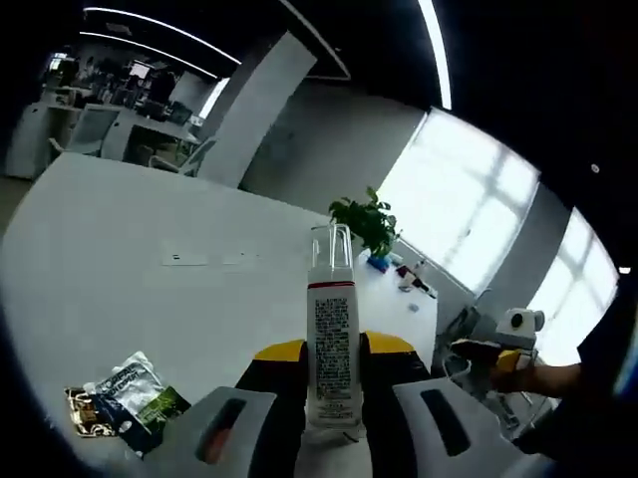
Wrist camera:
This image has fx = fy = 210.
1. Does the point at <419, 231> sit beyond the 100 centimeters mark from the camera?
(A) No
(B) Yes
(B)
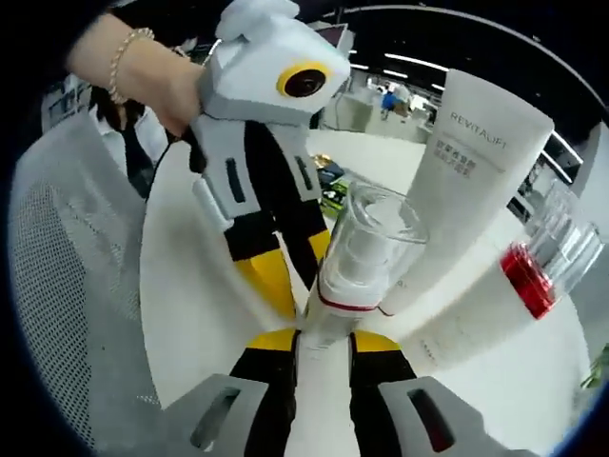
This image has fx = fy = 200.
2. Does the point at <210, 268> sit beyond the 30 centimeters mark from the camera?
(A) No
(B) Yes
(A)
